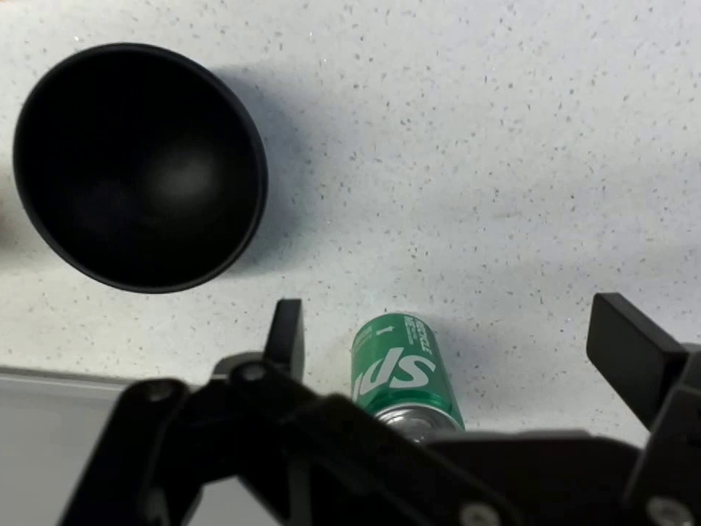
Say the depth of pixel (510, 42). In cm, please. 30 centimetres or so.
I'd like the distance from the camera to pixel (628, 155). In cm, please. Maybe 31 centimetres.
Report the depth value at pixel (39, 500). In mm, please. 387 millimetres from the camera.
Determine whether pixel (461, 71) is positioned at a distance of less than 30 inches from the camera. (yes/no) yes
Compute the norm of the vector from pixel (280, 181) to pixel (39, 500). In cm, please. About 30 centimetres, straight-line.
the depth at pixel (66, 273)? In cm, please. I'd say 34 centimetres.
